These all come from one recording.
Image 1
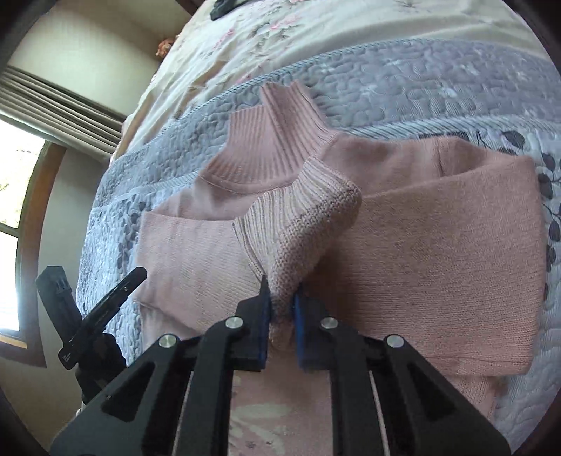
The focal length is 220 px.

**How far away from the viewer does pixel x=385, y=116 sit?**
The camera is 17.4cm from pixel x=385, y=116.

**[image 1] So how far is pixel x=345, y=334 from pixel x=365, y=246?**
Estimated: 9.5cm.

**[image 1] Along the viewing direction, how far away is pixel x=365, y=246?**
I'd estimate 15.2cm.

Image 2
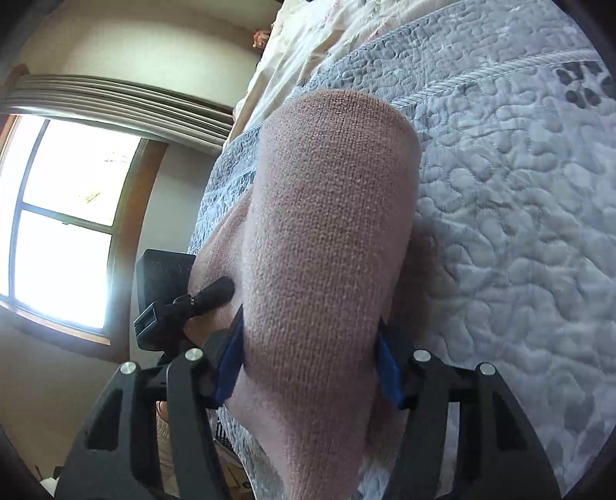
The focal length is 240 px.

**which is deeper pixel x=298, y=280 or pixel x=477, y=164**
Pixel x=477, y=164, I'd say.

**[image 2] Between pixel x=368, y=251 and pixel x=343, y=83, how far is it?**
My estimate is 33.6cm.

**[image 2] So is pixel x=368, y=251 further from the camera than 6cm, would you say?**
yes

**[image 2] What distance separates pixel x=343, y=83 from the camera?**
It's roughly 29.9cm from the lens.

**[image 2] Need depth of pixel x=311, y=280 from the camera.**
Roughly 9.0cm from the viewpoint.

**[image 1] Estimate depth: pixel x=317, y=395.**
Depth: 13.6cm.

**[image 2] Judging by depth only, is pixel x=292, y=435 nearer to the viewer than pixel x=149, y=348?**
yes

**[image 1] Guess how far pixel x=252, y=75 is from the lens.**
Maybe 29.0cm.

